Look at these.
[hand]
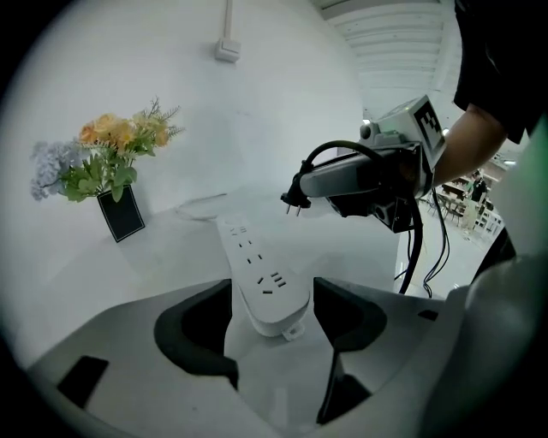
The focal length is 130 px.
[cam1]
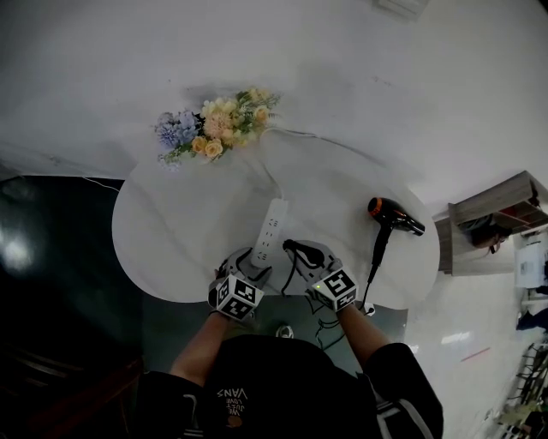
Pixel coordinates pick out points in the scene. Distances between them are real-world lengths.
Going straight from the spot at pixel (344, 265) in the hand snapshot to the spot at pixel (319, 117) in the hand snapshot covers 0.999 m.
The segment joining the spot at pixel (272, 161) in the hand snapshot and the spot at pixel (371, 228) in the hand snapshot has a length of 0.527 m.
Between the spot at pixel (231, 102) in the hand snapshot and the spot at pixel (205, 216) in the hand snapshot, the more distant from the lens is the spot at pixel (231, 102) in the hand snapshot.
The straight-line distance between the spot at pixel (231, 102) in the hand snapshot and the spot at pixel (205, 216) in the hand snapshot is 0.446 m.
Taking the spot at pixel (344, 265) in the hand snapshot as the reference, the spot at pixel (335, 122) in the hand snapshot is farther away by 0.748 m.
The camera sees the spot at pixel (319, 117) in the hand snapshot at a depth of 0.755 m.
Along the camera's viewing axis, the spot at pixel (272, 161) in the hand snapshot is 0.619 m out.
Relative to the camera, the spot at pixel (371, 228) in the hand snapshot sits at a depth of 0.275 m.
